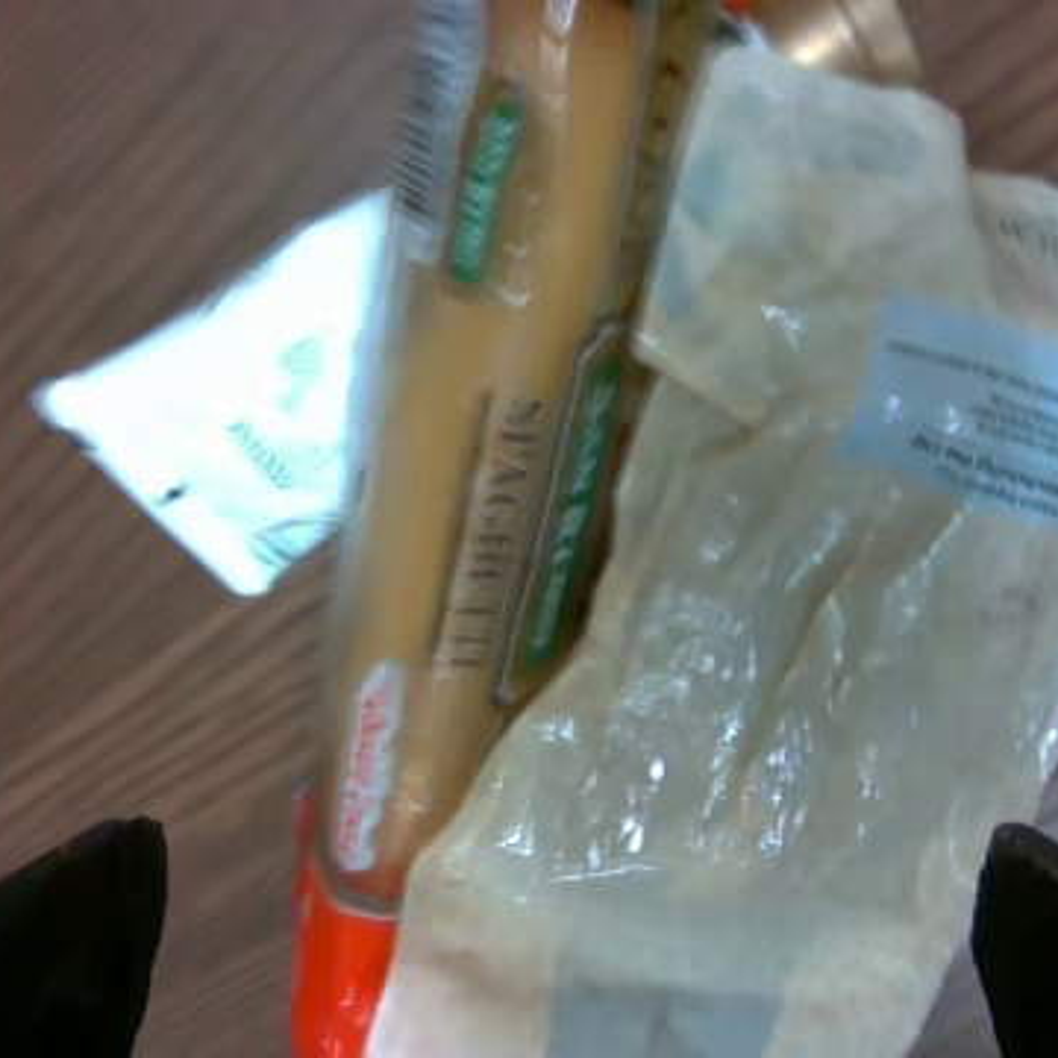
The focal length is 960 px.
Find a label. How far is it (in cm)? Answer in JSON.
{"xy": [994, 412], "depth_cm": 18.0}
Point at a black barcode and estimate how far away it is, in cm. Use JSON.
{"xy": [445, 48], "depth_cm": 15.0}
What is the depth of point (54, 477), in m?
0.273
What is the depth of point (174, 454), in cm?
24.4
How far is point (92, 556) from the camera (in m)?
0.277
